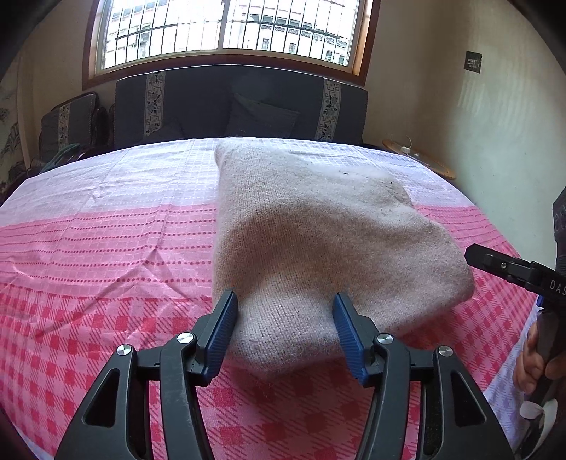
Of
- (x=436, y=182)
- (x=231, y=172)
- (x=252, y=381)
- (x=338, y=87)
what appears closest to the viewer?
(x=252, y=381)

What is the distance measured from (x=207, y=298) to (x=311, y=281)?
0.081 metres

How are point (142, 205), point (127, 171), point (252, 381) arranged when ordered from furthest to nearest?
point (127, 171) → point (142, 205) → point (252, 381)

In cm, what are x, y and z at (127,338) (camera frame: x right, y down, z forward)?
(-11.1, 7.1, 11.4)

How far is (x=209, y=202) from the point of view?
250 mm

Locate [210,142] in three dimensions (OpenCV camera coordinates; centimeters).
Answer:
(-16.0, -21.0, 42.3)

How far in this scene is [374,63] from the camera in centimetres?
104.5

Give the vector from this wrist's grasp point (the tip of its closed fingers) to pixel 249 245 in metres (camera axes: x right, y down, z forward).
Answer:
(-0.021, -0.031, 0.003)

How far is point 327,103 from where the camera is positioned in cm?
106.1

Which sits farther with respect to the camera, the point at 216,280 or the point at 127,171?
the point at 127,171

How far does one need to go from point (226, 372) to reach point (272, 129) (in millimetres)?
1114

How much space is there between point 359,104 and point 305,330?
1.396 m

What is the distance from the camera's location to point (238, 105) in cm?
95.4

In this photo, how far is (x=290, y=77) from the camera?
3.113 ft

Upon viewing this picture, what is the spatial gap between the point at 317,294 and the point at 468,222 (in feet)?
1.492

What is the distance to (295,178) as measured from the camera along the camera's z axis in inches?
7.13

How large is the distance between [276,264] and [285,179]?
7.5 centimetres

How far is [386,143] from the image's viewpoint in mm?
1168

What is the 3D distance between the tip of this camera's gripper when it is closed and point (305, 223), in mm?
51

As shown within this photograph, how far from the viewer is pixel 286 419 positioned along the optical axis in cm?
9.8

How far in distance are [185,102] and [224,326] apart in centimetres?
122.4

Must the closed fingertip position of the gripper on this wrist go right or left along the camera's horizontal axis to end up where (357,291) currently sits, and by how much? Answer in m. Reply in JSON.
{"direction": "right", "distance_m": 0.048}

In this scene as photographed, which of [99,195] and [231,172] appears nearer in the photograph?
[231,172]

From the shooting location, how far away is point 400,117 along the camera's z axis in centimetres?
126.8

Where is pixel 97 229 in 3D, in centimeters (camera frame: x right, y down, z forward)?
(-21.6, -1.1, 18.3)

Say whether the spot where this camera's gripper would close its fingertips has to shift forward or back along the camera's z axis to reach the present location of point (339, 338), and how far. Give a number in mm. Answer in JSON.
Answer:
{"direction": "back", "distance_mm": 30}
